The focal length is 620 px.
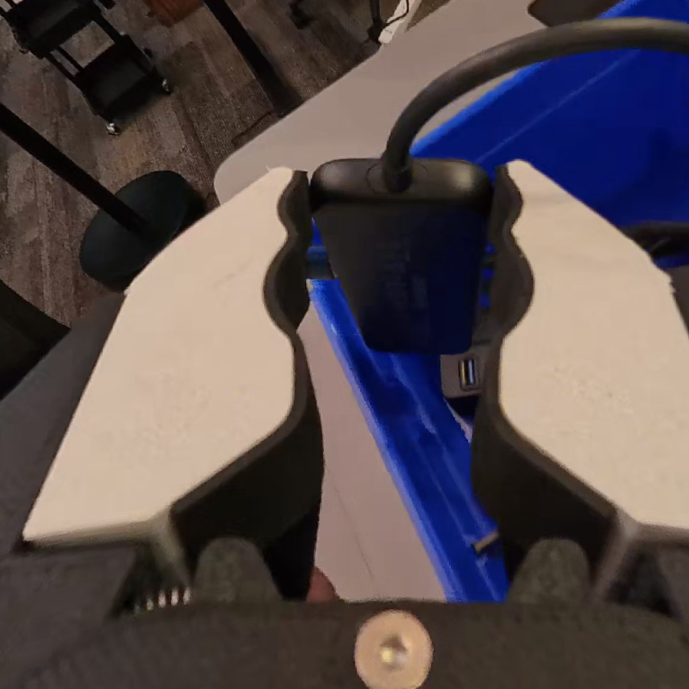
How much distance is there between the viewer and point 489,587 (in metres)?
0.20

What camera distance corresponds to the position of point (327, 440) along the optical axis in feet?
1.13

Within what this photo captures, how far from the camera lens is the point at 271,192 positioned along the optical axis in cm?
11.2

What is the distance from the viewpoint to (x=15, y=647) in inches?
2.44

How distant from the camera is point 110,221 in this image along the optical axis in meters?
1.82
